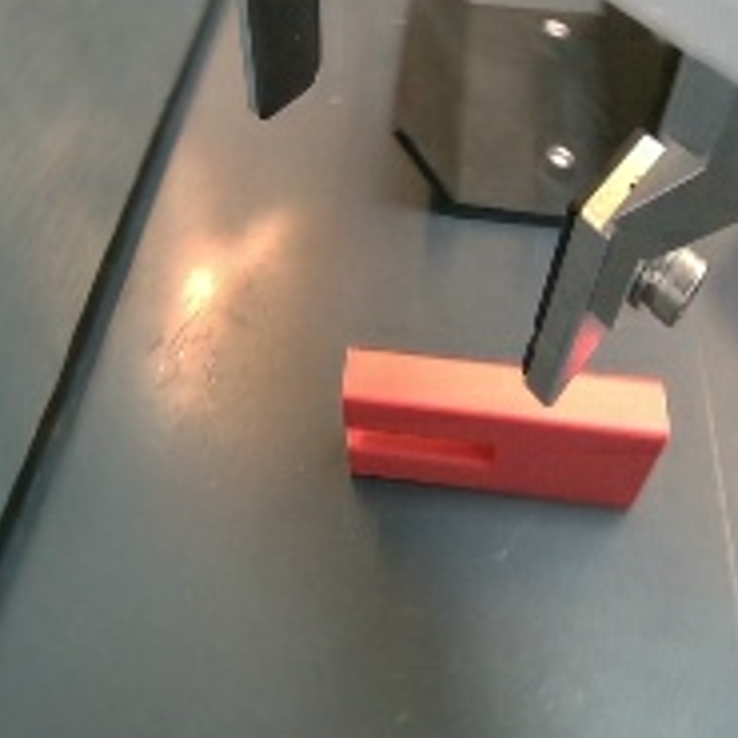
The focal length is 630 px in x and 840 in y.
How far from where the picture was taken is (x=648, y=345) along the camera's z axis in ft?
0.821

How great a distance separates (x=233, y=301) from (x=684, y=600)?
0.619 feet

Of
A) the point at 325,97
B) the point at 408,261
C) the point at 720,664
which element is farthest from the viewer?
the point at 325,97

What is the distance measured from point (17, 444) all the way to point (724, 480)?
0.254m

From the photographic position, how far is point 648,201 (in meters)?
0.094

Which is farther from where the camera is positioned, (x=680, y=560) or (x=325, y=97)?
(x=325, y=97)

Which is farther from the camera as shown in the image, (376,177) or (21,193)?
(376,177)

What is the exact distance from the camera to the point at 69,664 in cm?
20.4

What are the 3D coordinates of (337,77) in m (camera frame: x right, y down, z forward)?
(-0.017, -0.117, 0.329)

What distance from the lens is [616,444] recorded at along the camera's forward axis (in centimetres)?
19.5

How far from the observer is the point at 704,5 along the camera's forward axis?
62 millimetres

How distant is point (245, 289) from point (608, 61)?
20.4 centimetres

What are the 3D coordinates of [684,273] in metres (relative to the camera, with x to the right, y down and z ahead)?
(0.054, -0.012, 0.106)

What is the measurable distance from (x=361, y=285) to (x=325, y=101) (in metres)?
0.095

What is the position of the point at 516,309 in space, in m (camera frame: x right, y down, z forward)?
(0.061, -0.019, 0.259)

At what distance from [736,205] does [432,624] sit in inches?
5.79

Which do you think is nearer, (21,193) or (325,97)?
(21,193)

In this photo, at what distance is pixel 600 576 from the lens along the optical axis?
21.1 centimetres

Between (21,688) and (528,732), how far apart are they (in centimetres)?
16.0

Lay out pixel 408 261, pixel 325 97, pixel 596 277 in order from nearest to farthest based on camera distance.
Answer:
1. pixel 596 277
2. pixel 408 261
3. pixel 325 97

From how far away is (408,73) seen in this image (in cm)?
26.9

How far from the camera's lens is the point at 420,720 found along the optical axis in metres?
0.194

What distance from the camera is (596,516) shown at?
220 mm
